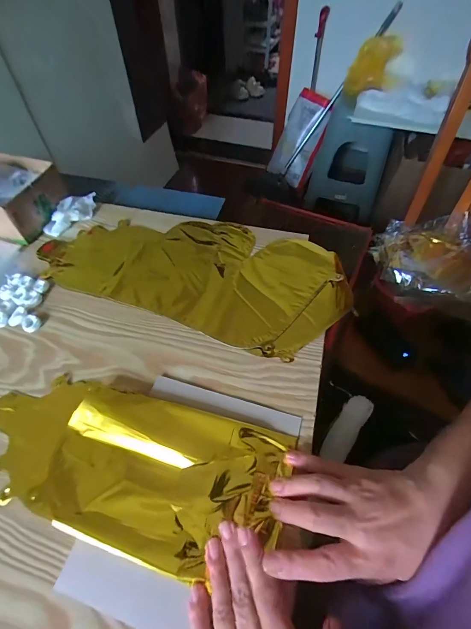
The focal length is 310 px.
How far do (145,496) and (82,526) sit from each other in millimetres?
54

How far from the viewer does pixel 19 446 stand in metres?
0.312

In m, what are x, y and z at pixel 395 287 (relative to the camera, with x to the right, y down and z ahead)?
(0.386, -0.065, 0.748)

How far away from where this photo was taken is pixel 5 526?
0.279 metres

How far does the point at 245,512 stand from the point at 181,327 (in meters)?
0.217

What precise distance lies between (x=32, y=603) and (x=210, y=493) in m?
0.157

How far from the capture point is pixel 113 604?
0.795 ft

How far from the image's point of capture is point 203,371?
363mm

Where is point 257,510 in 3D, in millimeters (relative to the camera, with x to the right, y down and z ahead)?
(20, 176, 279)

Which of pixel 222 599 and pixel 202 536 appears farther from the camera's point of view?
pixel 202 536

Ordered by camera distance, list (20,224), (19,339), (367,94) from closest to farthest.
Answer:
(19,339)
(20,224)
(367,94)

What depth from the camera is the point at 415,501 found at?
24.6 centimetres

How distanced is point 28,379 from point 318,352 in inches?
13.47

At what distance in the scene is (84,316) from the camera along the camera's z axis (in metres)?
0.415

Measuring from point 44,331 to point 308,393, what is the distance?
1.119ft

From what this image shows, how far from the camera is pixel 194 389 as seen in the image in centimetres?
34.5

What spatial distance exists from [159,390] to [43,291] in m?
0.238

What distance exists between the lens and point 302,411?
332mm

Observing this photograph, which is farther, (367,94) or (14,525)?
(367,94)

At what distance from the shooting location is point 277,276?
0.452 m

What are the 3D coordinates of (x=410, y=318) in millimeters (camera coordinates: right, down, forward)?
(419, 11, 741)

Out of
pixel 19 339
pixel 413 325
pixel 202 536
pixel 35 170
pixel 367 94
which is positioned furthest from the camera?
pixel 367 94

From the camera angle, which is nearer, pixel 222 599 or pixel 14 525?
pixel 222 599
